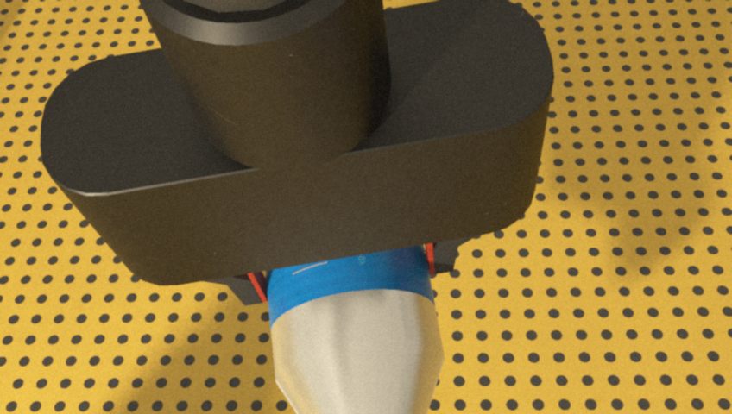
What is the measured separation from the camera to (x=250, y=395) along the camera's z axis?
46.2cm

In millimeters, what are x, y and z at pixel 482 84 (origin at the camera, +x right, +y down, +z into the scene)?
(31, -32, 228)

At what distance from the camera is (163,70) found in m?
0.240

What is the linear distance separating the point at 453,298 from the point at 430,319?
0.166 meters

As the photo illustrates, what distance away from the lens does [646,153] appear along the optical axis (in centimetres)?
54.0

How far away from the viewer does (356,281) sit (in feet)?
1.031

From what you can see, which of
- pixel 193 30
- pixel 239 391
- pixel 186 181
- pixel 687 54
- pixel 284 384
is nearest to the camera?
pixel 193 30

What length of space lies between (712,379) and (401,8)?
0.304 meters

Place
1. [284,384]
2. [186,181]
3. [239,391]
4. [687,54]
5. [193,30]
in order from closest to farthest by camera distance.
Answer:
[193,30] → [186,181] → [284,384] → [239,391] → [687,54]

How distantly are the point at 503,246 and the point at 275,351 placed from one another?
21.6 cm

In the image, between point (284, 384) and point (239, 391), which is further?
point (239, 391)

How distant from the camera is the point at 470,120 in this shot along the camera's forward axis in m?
0.223

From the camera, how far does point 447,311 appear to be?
19.03 inches

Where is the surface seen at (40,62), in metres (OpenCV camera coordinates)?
(-0.234, -0.104, 0.626)

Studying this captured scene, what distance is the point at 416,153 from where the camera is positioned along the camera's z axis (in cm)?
22.7

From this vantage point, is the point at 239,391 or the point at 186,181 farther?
the point at 239,391

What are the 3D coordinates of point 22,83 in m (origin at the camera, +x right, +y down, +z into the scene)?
(-0.242, -0.087, 0.615)

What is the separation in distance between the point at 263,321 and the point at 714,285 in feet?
0.821

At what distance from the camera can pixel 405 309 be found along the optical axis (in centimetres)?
31.5

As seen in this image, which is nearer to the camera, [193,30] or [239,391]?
[193,30]

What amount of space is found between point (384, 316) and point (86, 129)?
12.6cm

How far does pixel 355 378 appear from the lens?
30.3 cm

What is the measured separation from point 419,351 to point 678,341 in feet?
0.695
